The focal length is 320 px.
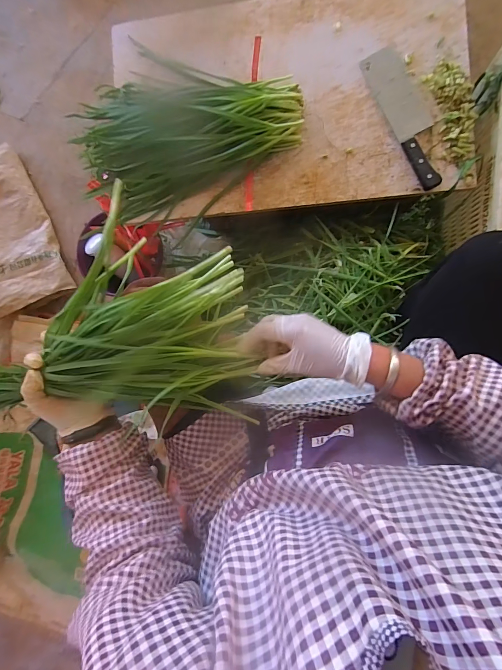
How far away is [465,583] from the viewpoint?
0.654 feet

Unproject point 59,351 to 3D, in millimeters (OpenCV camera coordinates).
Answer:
(-234, 20, 396)

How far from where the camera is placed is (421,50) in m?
0.573

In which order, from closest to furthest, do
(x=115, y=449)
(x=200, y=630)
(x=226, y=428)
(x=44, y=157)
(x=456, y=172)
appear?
1. (x=200, y=630)
2. (x=115, y=449)
3. (x=226, y=428)
4. (x=456, y=172)
5. (x=44, y=157)

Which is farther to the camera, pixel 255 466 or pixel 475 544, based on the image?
pixel 255 466

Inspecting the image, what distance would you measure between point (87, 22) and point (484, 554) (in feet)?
5.324

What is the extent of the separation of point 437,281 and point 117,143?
0.630 metres

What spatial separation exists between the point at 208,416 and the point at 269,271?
34.3 cm

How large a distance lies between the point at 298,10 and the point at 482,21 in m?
0.688

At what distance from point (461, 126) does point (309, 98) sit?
272 millimetres

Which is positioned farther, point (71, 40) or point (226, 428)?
point (71, 40)

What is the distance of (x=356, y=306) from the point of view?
1.993 feet

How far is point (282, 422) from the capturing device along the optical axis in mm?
478

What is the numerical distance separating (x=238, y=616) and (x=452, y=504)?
177 mm

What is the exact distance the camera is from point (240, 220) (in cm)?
76.1

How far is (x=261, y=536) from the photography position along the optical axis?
27.1 centimetres

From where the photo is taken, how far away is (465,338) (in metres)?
0.462

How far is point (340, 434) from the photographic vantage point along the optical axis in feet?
1.263

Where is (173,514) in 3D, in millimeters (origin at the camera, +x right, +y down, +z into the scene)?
(-104, 239, 430)

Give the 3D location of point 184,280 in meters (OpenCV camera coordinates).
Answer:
(-0.073, -0.060, 0.356)

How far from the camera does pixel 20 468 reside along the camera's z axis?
100.3 cm

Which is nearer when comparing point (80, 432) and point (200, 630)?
point (200, 630)

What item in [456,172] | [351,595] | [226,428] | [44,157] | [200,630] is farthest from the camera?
[44,157]
